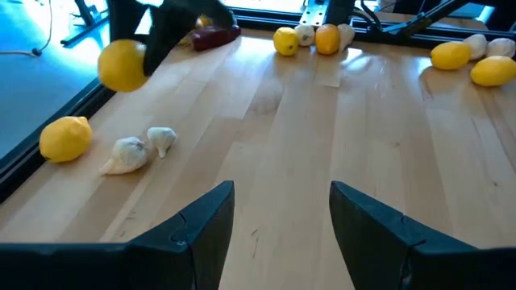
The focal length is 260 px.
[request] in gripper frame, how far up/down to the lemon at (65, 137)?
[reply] down: 47 mm
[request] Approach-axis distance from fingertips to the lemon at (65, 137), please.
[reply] 224 mm
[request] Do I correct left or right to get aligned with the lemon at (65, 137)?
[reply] left
